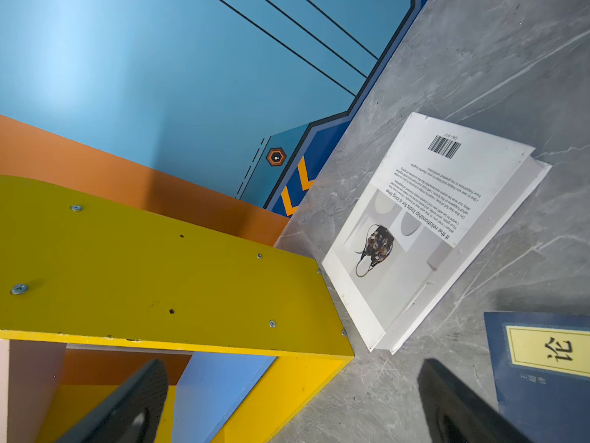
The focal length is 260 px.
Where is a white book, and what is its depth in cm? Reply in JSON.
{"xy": [455, 177], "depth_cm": 28.8}
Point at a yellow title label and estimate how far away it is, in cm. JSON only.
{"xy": [567, 355], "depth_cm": 20.3}
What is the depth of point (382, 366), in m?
0.353
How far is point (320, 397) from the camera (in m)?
0.437
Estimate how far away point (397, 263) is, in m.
0.323
